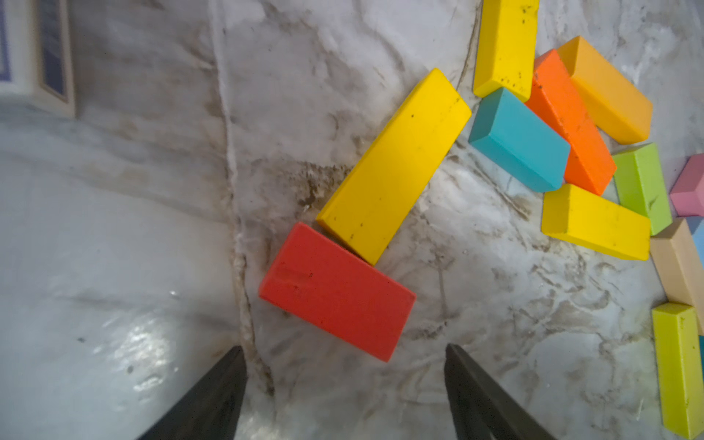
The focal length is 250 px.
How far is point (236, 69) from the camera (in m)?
0.10
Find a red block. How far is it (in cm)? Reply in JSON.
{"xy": [319, 281], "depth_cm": 9.5}
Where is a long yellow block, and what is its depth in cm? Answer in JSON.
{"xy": [365, 211], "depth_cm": 10.3}
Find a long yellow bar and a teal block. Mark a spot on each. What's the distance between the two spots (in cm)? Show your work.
Long yellow bar: pixel (509, 17), depth ≈ 13.9 cm
Teal block: pixel (512, 136), depth ≈ 13.5 cm
Offset in the image plane ≈ 6.4 cm
Depth offset = 13.9 - 13.5 = 0.4 cm
Distance = sqrt(offset in the image plane^2 + depth offset^2) = sqrt(6.4^2 + 0.4^2) = 6.4 cm
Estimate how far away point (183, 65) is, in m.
0.10
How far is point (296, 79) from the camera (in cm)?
11.0
